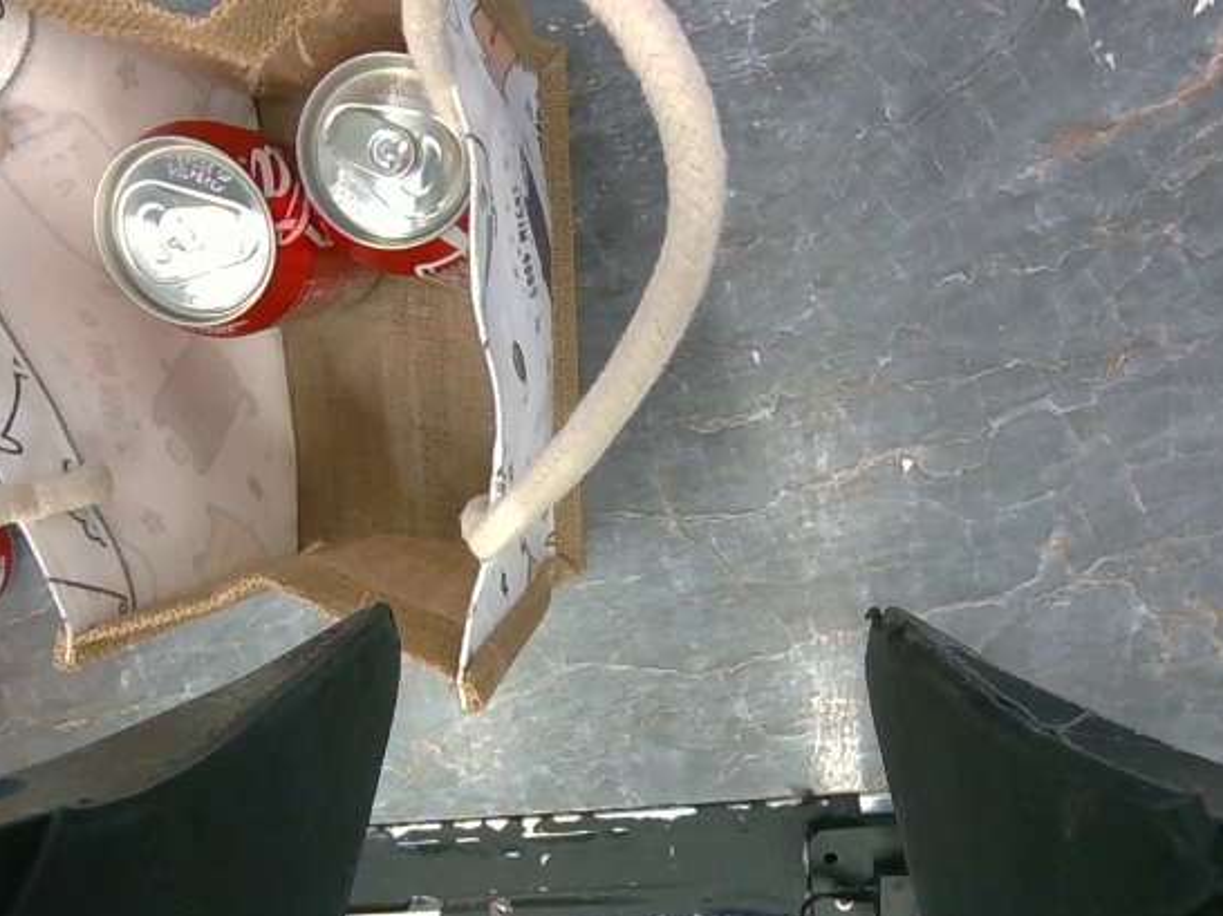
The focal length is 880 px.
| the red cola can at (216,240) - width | 62 mm |
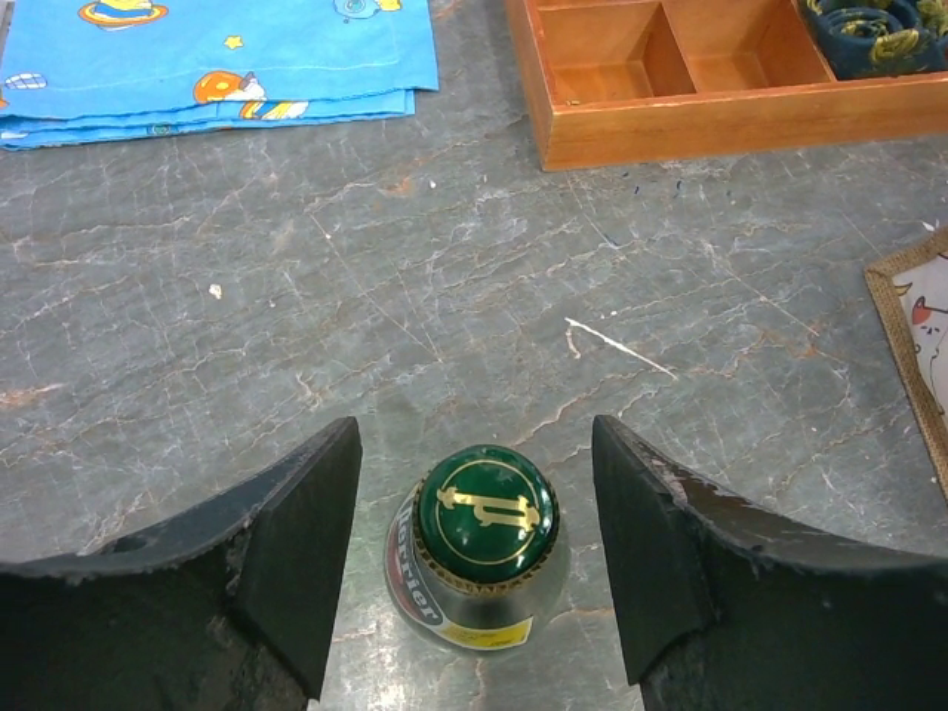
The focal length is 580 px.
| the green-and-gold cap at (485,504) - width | 26 mm |
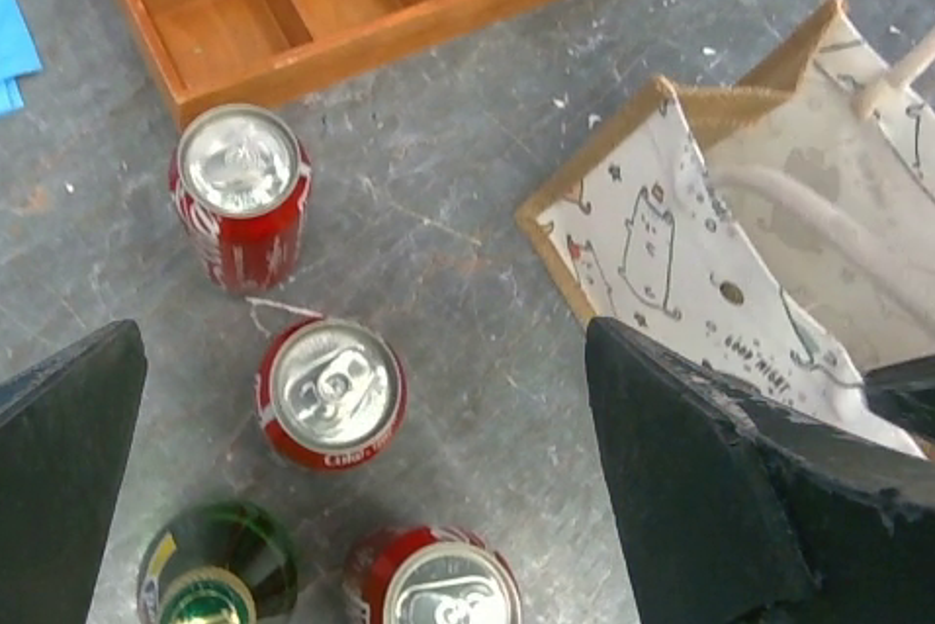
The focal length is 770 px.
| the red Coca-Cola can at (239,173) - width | 61 mm |
